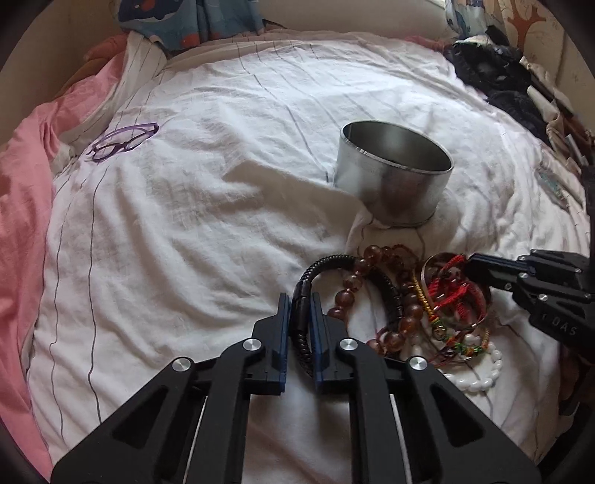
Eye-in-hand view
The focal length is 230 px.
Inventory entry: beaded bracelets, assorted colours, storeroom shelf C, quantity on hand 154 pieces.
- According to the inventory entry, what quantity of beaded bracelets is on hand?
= The quantity on hand is 154 pieces.
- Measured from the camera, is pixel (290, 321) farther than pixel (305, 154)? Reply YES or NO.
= NO
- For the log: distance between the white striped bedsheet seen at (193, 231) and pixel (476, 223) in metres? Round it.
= 0.24
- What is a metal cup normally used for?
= A metal cup is normally used for holding and drinking liquids.
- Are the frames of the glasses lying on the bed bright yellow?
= No, the frames of the glasses are purple.
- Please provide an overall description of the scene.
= A black two-fingered gripper reaches over a bed covered with a white sheet that has thin dark stripes, and a group of bracelets and beads lies near its fingertips. A metal cup and a pair of glasses also rest on the sheet, while another black gripper is visible at the right. Pink fabric lies along the left side, and a pile of dark and light items is at the upper right.
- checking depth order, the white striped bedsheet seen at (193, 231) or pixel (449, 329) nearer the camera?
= pixel (449, 329)
